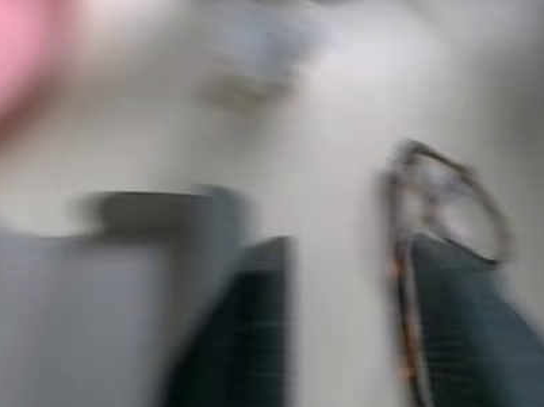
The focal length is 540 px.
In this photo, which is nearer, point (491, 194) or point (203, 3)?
point (491, 194)

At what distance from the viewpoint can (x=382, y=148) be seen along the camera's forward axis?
239mm

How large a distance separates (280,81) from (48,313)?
0.144 meters

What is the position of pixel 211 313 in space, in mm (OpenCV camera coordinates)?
(-9, 16, 78)

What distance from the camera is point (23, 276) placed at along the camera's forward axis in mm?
202

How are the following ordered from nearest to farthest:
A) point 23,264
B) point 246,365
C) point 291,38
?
point 246,365, point 23,264, point 291,38

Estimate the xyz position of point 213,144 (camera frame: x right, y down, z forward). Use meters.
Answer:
(-0.026, -0.027, 0.242)

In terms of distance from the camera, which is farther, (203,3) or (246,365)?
(203,3)

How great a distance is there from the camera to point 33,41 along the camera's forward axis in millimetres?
281

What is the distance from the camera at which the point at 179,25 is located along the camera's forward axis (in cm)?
29.0

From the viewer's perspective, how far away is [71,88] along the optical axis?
261 millimetres

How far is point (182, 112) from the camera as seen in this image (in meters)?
0.253

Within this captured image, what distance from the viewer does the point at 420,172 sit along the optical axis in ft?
0.758

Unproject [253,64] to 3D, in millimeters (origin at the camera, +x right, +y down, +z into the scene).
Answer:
(-8, -63, 243)

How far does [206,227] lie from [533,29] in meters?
0.232

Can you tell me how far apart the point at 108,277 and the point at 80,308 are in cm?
1.5

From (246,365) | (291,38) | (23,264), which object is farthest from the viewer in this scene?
(291,38)

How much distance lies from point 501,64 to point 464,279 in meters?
0.231

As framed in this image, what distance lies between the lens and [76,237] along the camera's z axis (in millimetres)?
211

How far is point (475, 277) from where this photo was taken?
3.14 inches

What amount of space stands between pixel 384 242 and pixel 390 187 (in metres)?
0.028

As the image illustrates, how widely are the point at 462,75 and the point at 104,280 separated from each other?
19.7 cm

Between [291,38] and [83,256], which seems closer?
[83,256]
